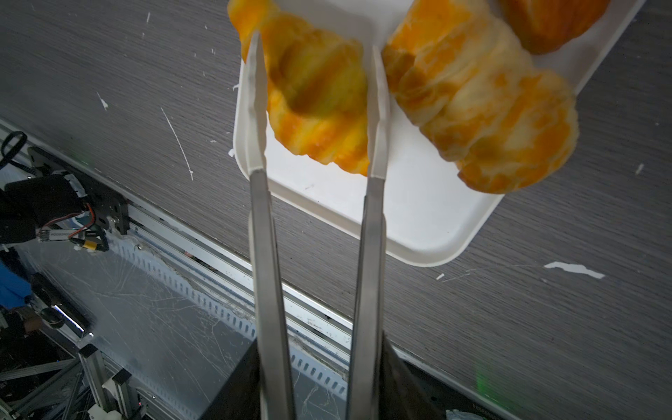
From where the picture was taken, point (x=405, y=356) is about twenty-six centimetres away.
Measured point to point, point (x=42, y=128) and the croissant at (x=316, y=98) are forty-seven centimetres apart.
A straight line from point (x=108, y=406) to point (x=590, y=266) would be one hundred seven centimetres long.
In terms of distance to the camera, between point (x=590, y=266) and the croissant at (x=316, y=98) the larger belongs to point (x=590, y=266).
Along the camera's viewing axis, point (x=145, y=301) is forty-two centimetres out.
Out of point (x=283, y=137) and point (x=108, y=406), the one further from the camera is point (x=108, y=406).
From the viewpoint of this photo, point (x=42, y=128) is thirty-five centimetres away.
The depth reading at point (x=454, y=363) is twenty-four centimetres.
